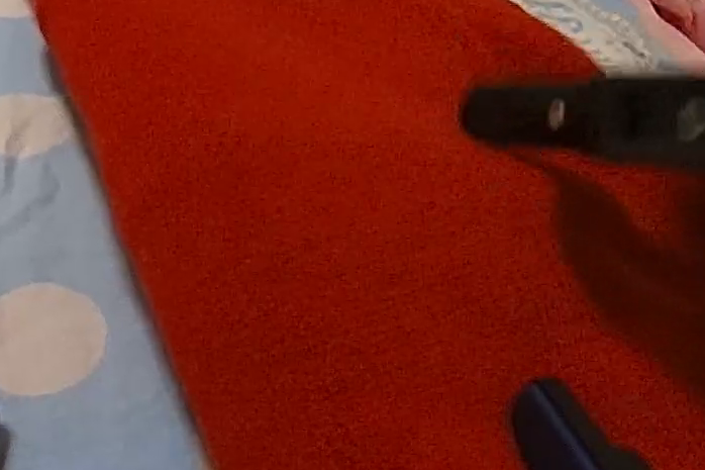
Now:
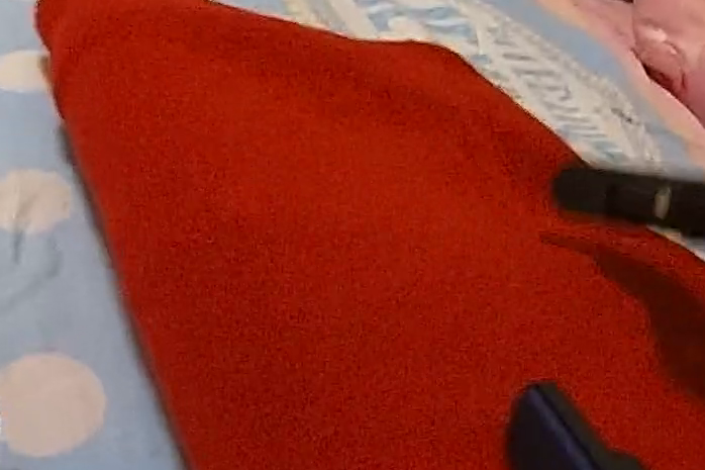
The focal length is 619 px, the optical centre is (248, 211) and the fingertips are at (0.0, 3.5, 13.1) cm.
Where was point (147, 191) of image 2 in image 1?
[139, 114]
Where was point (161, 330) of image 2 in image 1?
[157, 261]
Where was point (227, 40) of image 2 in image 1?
out of view
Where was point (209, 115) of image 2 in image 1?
[201, 33]
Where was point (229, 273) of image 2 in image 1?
[227, 199]
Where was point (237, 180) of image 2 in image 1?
[232, 99]
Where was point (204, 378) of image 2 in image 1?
[204, 314]
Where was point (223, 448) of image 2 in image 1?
[226, 393]
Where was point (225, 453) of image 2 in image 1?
[228, 398]
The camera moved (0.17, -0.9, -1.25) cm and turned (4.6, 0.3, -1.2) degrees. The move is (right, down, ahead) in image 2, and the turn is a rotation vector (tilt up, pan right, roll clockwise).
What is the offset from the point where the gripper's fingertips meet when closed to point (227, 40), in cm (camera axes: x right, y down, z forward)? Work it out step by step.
Match in image 1: out of view, so can't triangulate
Depth ≈ 20.3 cm
Right of the camera = (x − centre x) × depth ÷ focal length = (227 − 248) × 20.3 ÷ 619 = -0.7 cm
Down from the camera = (y − centre y) × depth ÷ focal length = (40 − 211) × 20.3 ÷ 619 = -5.6 cm
From the fingertips = (right, down, depth) − fingertips = (-0.7, -5.6, 20.3) − (0.0, 3.5, 13.1) = (-0.7, -9.1, 7.2) cm
Is that point where the fingertips would close? no
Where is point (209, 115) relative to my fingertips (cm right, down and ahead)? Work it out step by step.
Match in image 1: (201, 33)
Lens distortion: too large to triangulate
Depth ≈ 17.5 cm
Right of the camera = (x − centre x) × depth ÷ focal length = (209 − 248) × 17.5 ÷ 619 = -1.1 cm
Down from the camera = (y − centre y) × depth ÷ focal length = (115 − 211) × 17.5 ÷ 619 = -2.7 cm
From the fingertips = (right, down, depth) − fingertips = (-1.1, -2.7, 17.5) − (0.0, 3.5, 13.1) = (-1.1, -6.2, 4.4) cm
Is that point where the fingertips would close? no
